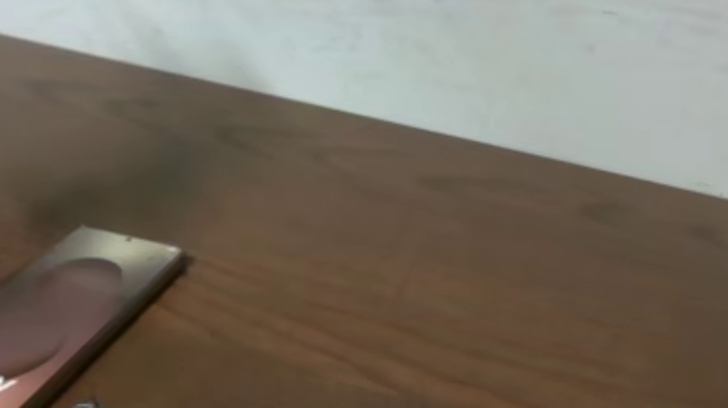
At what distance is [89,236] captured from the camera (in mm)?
402

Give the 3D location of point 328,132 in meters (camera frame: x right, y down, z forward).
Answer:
(-0.030, -0.065, 0.588)

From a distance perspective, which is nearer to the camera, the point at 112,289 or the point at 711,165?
the point at 112,289

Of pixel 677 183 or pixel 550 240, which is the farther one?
pixel 677 183

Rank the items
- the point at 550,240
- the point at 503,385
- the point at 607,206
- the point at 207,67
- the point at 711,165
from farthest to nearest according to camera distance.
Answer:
the point at 207,67
the point at 711,165
the point at 607,206
the point at 550,240
the point at 503,385

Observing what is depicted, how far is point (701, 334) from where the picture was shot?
1.208 ft

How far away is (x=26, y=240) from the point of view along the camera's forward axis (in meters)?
0.415

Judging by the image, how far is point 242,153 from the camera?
539 millimetres

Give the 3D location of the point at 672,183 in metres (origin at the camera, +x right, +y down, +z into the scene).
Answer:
(0.284, -0.019, 0.561)

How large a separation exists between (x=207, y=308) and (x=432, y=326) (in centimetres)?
12.8

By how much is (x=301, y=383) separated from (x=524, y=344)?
127 mm

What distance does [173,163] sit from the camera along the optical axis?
0.517 meters

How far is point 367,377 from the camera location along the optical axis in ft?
1.070

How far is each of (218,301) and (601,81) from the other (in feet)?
1.230

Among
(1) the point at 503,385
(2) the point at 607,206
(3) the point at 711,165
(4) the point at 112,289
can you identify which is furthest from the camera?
(3) the point at 711,165

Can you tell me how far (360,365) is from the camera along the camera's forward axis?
333 millimetres

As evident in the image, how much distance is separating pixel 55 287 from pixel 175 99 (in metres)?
0.309

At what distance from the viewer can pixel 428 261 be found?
42.0 cm

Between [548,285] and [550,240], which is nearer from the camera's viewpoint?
[548,285]

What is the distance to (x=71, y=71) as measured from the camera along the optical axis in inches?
26.60

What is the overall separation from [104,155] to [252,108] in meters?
0.152

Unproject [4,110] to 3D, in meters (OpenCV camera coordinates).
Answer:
(-0.307, -0.080, 0.580)

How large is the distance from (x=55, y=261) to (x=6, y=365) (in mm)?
85
